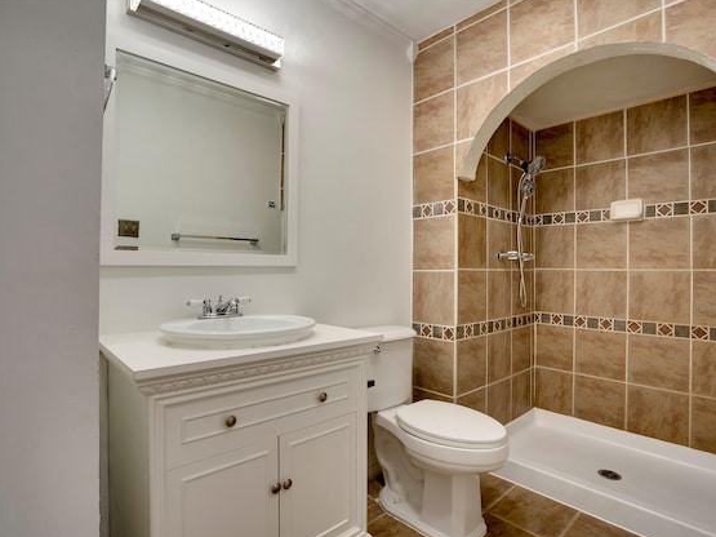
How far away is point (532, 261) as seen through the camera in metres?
2.85

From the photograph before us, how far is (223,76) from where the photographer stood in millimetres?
1623

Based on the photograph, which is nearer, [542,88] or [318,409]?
[318,409]

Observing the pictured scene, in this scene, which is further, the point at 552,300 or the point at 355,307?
the point at 552,300

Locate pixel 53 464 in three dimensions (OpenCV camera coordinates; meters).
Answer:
(-0.24, 0.15, 0.32)

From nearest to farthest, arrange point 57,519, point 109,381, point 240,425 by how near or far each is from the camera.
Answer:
point 57,519
point 240,425
point 109,381

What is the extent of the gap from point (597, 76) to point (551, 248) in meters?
1.12

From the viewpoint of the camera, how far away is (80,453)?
0.33 m

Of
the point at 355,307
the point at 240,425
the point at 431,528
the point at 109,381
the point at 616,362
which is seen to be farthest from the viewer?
the point at 616,362

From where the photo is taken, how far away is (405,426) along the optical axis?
170 cm

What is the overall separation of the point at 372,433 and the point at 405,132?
173 cm

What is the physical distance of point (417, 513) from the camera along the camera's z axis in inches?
70.2

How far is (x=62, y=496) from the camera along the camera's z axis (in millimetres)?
319

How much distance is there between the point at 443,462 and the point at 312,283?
961 mm

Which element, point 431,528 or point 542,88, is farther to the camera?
point 542,88

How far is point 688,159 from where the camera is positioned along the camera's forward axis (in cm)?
223

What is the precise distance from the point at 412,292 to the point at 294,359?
3.96 ft

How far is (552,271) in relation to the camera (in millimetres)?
2777

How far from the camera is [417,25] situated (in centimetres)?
218

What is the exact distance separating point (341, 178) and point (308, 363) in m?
1.06

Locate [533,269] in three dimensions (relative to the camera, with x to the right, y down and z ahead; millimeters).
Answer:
(1295, 5, 2847)

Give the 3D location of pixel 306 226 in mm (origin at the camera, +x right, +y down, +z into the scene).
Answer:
(-244, -200, 1871)

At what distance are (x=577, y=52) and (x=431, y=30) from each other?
0.87 m
